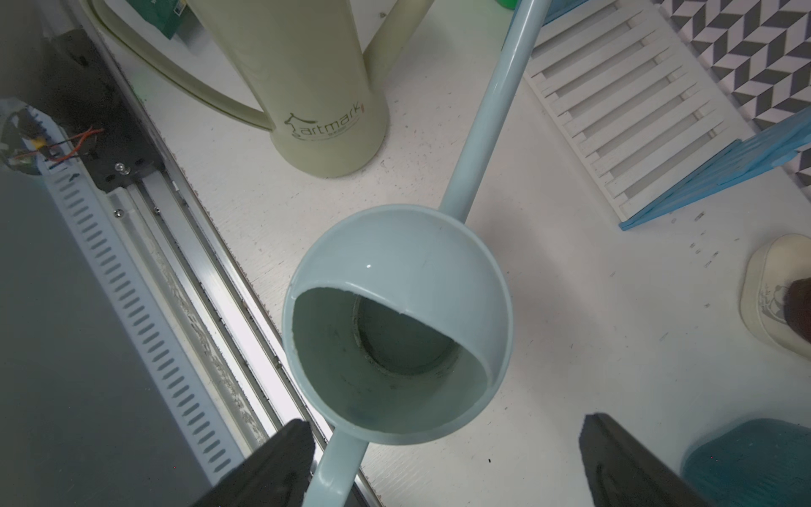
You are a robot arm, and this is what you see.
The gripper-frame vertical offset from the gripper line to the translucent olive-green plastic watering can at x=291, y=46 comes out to 12.3 cm up.
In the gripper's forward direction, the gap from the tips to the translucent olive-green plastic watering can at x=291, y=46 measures 16.9 cm.
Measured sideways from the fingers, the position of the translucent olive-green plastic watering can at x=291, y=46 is 9.0 cm to the left.
